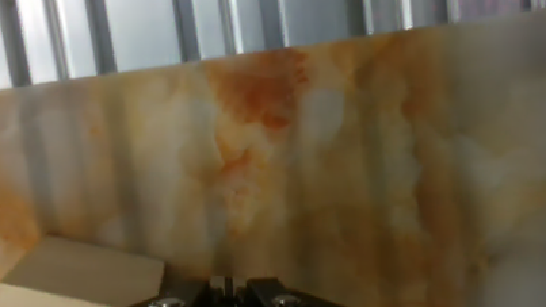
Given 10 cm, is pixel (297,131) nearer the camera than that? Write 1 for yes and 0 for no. 0
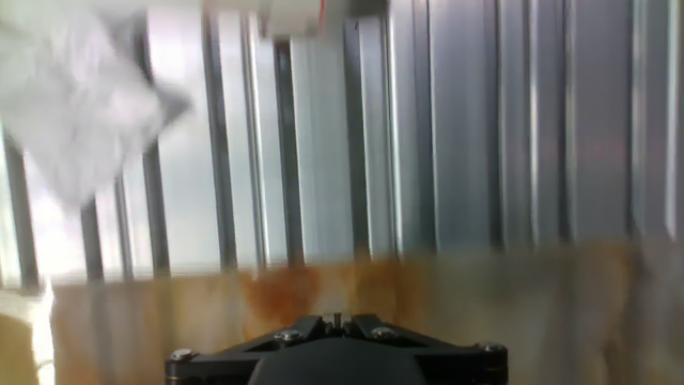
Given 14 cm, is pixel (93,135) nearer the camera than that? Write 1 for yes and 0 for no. 0
